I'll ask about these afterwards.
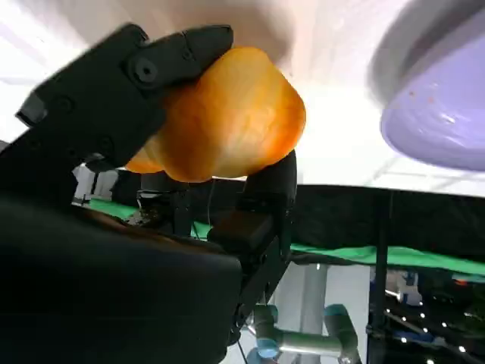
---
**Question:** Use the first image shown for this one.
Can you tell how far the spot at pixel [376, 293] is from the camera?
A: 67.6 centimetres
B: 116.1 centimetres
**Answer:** A: 67.6 centimetres

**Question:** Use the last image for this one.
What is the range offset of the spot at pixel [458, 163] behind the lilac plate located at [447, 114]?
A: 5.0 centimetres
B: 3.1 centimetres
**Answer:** B: 3.1 centimetres

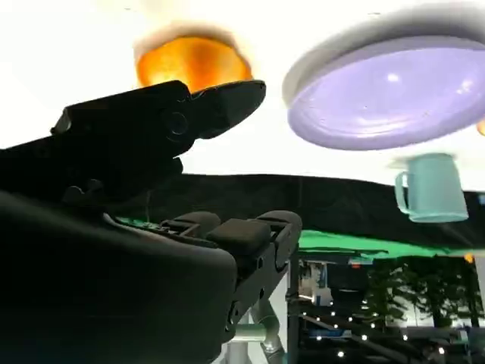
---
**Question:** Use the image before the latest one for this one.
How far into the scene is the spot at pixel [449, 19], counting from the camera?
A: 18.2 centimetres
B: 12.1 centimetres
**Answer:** B: 12.1 centimetres

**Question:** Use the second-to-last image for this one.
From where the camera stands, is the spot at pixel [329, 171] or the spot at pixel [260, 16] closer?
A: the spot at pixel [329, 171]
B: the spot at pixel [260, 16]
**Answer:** B: the spot at pixel [260, 16]

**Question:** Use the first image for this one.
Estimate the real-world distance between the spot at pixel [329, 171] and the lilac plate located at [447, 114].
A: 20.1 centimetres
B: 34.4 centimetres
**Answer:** A: 20.1 centimetres

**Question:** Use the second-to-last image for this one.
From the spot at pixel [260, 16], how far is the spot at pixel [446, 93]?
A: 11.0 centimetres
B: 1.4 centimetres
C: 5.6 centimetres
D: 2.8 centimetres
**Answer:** A: 11.0 centimetres

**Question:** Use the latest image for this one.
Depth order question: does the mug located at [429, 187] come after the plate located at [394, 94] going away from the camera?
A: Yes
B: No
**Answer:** A: Yes

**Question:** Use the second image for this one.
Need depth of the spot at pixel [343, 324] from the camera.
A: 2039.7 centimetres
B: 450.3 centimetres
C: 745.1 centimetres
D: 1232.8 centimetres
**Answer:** B: 450.3 centimetres

